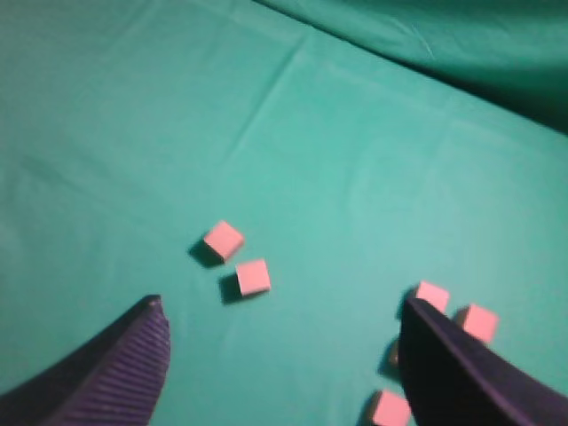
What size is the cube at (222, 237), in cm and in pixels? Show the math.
True size ≈ 3.4 cm
Edges: (213, 228), (236, 251)
Size in the image = sqrt((236 - 213)^2 + (251 - 228)^2) = 33 px
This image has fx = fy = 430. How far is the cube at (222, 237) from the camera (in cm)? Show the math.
Depth = focal length * true size / size in the image = 430 * 3.4 / 33 = 44.3 cm
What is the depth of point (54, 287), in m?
0.446
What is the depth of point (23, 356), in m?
0.418
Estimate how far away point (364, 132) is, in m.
0.546
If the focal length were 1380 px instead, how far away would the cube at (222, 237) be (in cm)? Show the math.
Depth = focal length * true size / size in the image = 1380 * 3.4 / 33 = 142.2 cm
